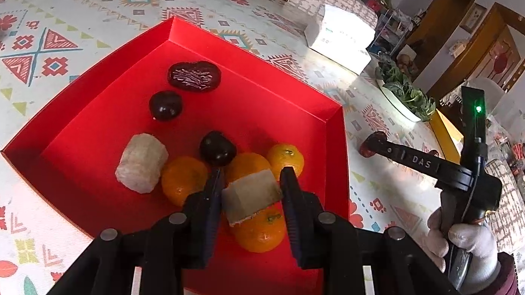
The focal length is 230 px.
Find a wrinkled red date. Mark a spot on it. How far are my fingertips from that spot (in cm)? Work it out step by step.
Where the fingertips would meet: at (252, 173), depth ≈ 13.1 cm
Wrinkled red date: at (199, 76), depth ≈ 21.1 cm
Forward = object depth - fingertip depth = 21.1 - 13.1 = 8.0 cm
Right of the fingertips ≈ -4.9 cm
Down from the fingertips ≈ -7.0 cm
Straight-line distance = √(forward² + right² + down²) = √(8.0² + (-4.9)² + (-7.0)²) = 11.7 cm
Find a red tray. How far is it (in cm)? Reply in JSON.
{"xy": [67, 152], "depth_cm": 12.7}
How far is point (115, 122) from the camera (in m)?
0.16
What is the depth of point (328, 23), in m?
0.44
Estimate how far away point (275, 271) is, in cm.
13.7
